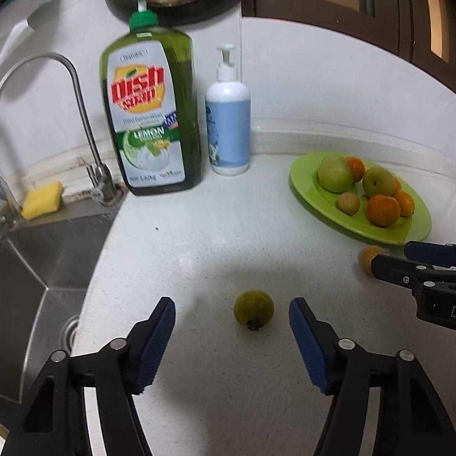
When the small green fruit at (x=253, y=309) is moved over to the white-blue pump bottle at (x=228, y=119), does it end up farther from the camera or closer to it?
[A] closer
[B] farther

B

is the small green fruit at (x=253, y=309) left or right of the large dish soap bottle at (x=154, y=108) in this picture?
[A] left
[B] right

B

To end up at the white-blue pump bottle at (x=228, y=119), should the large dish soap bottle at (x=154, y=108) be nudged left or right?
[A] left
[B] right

B

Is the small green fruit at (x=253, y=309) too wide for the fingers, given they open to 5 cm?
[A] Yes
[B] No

B

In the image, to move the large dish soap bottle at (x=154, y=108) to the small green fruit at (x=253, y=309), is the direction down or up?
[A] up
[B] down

B

